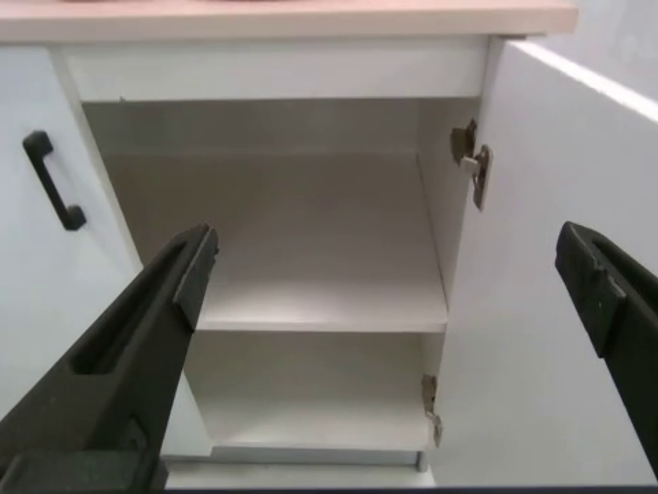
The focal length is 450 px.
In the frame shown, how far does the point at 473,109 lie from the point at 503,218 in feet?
0.46

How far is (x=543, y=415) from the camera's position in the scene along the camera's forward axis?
324mm

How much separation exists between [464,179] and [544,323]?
199 mm

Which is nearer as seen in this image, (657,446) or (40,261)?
(657,446)

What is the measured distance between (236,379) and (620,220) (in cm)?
73.3

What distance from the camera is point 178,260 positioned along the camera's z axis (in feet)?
0.36

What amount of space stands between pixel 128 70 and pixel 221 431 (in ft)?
1.96

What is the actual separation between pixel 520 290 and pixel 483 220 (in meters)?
0.09

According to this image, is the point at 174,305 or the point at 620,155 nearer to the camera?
the point at 174,305

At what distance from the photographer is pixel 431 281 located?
0.62m

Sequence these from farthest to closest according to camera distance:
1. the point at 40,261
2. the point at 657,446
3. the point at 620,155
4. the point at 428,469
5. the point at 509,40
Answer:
the point at 428,469 → the point at 40,261 → the point at 509,40 → the point at 620,155 → the point at 657,446

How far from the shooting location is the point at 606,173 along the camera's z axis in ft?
0.78

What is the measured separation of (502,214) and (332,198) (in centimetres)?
46.0

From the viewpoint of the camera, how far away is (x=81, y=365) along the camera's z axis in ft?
0.28

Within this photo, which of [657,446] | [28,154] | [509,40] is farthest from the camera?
[28,154]

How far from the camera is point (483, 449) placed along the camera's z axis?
46.3cm

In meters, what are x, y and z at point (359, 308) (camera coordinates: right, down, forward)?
(0.040, 0.081, 0.589)

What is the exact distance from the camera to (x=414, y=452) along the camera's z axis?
31.31 inches

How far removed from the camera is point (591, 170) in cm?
24.9

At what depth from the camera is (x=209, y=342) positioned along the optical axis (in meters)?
0.89

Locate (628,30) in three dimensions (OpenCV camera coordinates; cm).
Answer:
(59.4, -42.9, 85.4)

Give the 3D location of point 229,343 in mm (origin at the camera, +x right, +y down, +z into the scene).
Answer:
(-192, 189, 885)

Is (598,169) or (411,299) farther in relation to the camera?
(411,299)
